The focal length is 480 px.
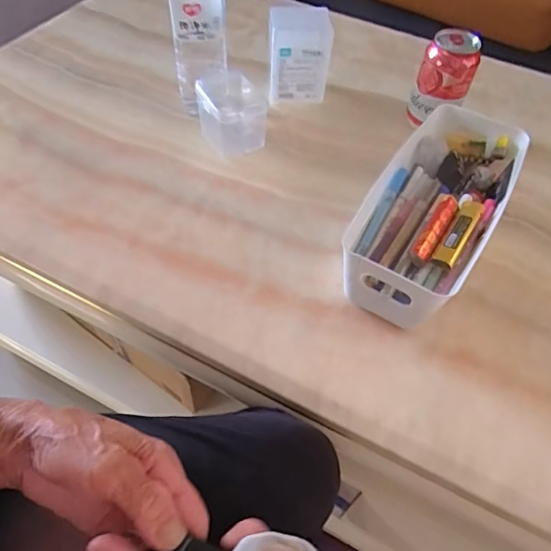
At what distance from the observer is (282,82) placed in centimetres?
62.3

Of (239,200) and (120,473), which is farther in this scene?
(239,200)

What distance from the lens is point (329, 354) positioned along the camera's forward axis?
432 millimetres

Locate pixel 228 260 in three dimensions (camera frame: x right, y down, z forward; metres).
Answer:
(-0.048, -0.015, 0.490)

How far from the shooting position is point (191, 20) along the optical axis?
0.537m

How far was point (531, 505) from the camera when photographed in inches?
14.48

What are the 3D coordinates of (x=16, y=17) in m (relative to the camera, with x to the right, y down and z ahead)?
(-0.601, -0.598, 1.116)

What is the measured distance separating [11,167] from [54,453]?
0.409m

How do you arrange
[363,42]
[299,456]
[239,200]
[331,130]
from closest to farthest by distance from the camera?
1. [299,456]
2. [239,200]
3. [331,130]
4. [363,42]

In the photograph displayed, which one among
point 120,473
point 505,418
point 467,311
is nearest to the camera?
point 120,473

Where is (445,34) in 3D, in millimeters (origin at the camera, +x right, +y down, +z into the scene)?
(206, -292, 581)

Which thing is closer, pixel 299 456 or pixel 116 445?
pixel 116 445

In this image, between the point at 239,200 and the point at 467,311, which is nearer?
the point at 467,311

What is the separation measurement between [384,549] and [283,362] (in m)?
0.384

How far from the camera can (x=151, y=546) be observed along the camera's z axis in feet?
0.839

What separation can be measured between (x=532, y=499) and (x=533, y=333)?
159mm

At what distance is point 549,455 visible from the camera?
1.274 feet

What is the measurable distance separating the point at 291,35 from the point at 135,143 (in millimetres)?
240

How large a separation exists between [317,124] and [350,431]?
0.403 m

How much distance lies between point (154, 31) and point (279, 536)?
75.8 cm

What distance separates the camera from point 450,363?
0.439 m

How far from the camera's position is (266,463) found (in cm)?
33.9

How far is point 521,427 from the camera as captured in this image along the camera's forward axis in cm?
40.3
